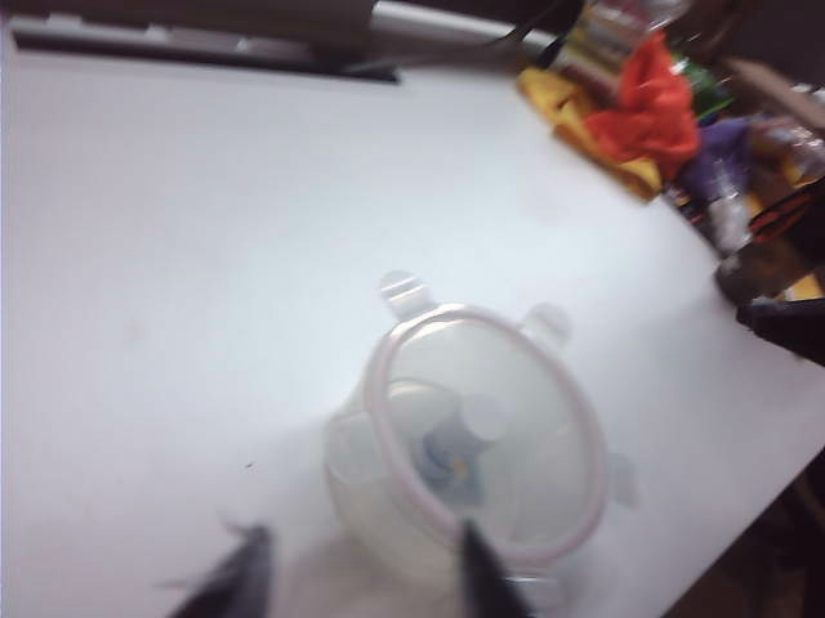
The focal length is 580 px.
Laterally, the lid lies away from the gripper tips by 45 mm right.
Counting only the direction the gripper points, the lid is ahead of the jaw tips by 201 mm.
